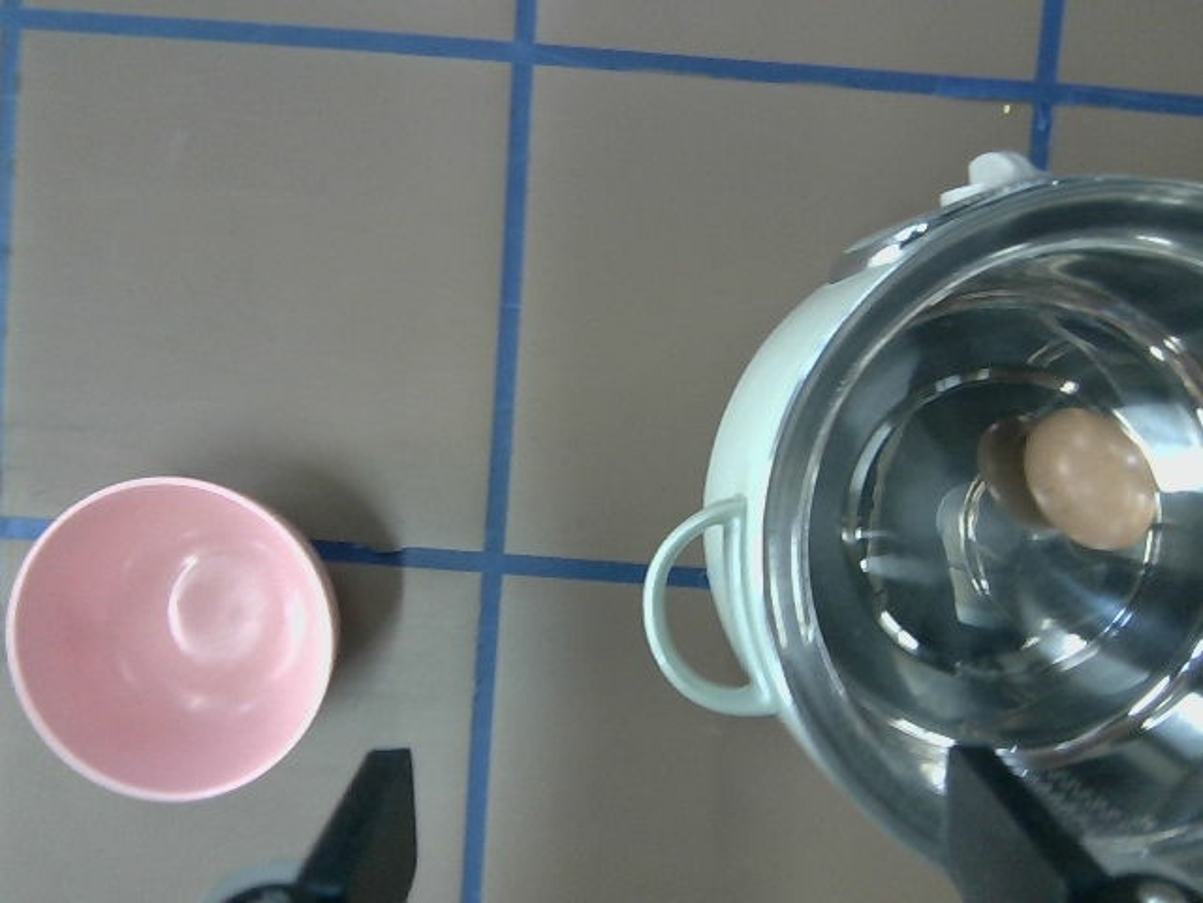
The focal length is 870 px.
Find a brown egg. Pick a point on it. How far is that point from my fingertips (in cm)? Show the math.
Where the fingertips would meet: pixel (673, 767), depth ≈ 16.0 cm
Brown egg: pixel (1093, 484), depth ≈ 33.6 cm
Forward = object depth - fingertip depth = 33.6 - 16.0 = 17.6 cm
Right of the fingertips ≈ 17.5 cm
Down from the fingertips ≈ -4.5 cm
Straight-line distance = sqrt(forward^2 + right^2 + down^2) = sqrt(17.6^2 + 17.5^2 + (-4.5)^2) = 25.2 cm
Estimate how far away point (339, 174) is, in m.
0.395
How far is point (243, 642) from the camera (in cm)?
38.8
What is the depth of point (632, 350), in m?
0.399
